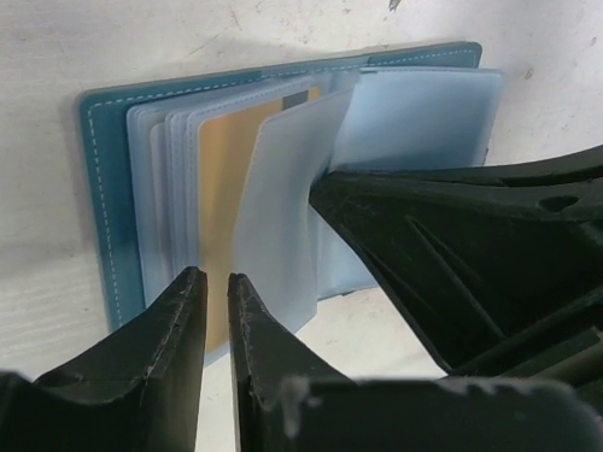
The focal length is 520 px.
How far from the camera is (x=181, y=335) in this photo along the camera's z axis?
0.322 ft

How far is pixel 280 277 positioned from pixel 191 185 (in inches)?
2.39

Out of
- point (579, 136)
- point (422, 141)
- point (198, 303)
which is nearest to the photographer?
point (198, 303)

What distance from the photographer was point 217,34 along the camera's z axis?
0.505 feet

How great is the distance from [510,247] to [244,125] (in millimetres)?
87

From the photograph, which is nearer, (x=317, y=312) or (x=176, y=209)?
(x=176, y=209)

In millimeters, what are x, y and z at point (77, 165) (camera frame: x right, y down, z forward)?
(-66, -18, 147)

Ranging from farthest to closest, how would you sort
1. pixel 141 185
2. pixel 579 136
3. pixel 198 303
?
pixel 579 136 > pixel 141 185 > pixel 198 303

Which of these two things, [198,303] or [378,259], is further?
[378,259]

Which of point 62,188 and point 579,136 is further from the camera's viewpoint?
point 579,136

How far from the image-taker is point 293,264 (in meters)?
0.201

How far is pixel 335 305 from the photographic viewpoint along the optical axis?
0.818 ft

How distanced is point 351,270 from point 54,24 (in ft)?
0.480

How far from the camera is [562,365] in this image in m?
0.155

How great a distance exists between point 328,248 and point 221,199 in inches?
2.42

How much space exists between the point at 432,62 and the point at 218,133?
9.8cm

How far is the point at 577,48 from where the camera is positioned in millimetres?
261

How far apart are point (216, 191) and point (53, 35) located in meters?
0.063

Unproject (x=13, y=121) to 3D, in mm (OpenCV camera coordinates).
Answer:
(-77, -28, 131)

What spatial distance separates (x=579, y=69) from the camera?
0.270 m

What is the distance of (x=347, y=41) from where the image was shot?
18.2cm

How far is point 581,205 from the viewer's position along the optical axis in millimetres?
147

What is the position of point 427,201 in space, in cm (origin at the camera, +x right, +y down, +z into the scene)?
(3.9, -0.8, 17.2)
